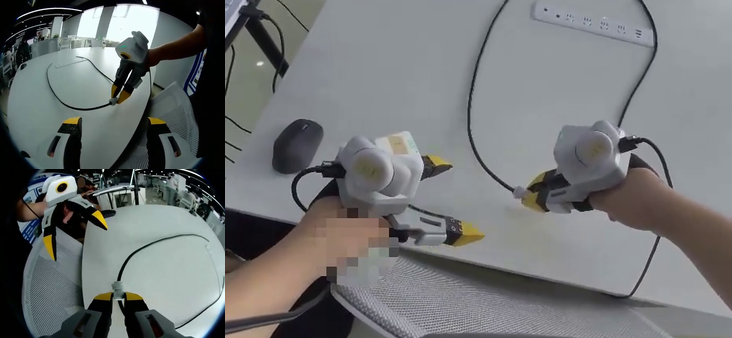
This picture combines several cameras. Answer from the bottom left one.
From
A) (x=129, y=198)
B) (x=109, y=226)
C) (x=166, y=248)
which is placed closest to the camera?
(x=166, y=248)

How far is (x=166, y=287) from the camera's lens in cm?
14.6

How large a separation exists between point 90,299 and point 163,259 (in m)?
0.24

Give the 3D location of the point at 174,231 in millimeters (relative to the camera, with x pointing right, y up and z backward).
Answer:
(260, 109, -240)

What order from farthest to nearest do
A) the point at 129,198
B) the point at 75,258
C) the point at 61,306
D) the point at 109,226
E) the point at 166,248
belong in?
the point at 129,198, the point at 109,226, the point at 75,258, the point at 166,248, the point at 61,306

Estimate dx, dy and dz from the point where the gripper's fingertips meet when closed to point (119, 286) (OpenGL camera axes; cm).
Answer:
(0.2, 1.4, 1.3)

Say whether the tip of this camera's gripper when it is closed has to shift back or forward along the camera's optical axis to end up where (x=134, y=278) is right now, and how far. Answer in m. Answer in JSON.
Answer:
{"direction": "forward", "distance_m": 0.054}

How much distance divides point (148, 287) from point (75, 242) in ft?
0.96

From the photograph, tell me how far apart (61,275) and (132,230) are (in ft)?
0.99

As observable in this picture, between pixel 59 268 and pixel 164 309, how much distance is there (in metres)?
0.32

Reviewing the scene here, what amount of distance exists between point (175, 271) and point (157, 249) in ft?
0.30

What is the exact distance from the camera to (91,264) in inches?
8.84

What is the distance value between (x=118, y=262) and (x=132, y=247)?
7.0cm

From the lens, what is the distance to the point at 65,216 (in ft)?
0.48

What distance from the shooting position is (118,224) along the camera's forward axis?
311 millimetres

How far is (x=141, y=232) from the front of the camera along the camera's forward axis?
263 mm

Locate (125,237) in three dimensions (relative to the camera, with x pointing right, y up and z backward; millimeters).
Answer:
(33, 67, -260)

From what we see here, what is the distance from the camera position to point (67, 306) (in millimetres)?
152

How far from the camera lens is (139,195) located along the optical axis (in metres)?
1.26

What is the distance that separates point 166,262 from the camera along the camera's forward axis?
7.15 inches

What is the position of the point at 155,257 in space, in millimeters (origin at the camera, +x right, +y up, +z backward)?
(118, -3, -198)

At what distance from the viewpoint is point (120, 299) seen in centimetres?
10.6

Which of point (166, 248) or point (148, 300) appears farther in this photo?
point (166, 248)

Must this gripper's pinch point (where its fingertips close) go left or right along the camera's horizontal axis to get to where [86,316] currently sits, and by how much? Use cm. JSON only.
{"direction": "left", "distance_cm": 3.0}

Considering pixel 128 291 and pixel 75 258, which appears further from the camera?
pixel 75 258

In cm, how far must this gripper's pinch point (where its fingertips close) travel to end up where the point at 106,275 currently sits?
7.7

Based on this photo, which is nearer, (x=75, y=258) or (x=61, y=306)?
(x=61, y=306)
